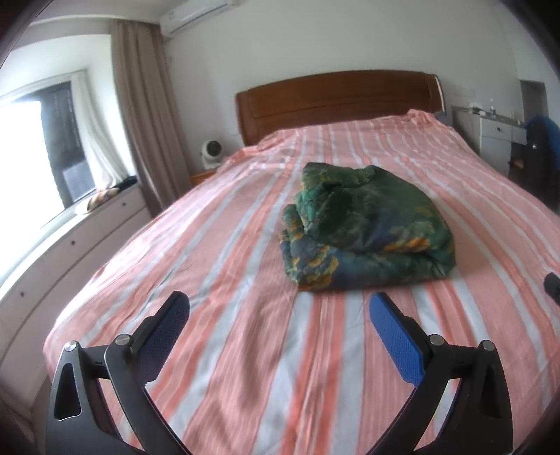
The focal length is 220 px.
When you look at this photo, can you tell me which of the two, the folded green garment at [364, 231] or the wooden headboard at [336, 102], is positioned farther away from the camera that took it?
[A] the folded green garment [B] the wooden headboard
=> [B] the wooden headboard
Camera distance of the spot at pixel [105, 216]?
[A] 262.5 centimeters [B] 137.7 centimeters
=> [B] 137.7 centimeters
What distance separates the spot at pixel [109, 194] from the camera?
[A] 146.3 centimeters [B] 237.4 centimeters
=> [A] 146.3 centimeters
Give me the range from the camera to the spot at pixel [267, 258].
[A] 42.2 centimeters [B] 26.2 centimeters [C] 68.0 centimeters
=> [A] 42.2 centimeters
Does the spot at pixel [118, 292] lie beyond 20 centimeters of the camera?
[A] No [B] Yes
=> [B] Yes
